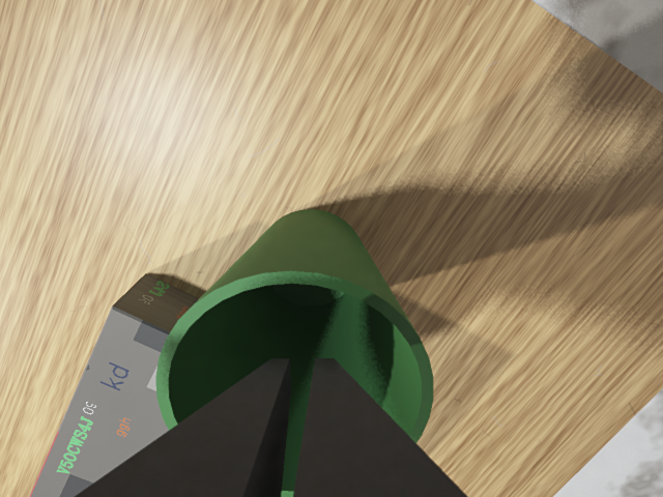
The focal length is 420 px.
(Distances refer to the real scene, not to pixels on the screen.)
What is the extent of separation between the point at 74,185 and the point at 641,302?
10.32 inches

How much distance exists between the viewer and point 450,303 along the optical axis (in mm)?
199

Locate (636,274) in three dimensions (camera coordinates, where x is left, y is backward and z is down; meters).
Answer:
(-0.141, -0.194, 0.012)

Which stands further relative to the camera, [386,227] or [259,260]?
[386,227]

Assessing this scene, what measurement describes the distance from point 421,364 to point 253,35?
0.134 metres

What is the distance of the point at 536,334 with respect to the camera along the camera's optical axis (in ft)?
0.674

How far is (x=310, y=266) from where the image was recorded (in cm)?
9.8

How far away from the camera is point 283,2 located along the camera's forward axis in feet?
0.513

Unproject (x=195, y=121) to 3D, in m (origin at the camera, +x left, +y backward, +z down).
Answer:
(0.055, -0.171, -0.051)

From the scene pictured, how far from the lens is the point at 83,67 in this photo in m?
0.164

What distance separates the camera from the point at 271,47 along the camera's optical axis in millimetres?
161

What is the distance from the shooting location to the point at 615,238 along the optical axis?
18.8cm

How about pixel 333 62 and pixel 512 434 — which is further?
pixel 512 434

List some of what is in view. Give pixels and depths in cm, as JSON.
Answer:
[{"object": "cup", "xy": [298, 329], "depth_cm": 17.9}]

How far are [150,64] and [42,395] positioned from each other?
0.175 metres

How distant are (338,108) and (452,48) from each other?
0.049m

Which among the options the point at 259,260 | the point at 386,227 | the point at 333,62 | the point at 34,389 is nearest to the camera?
the point at 259,260

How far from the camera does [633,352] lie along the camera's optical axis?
0.685 ft
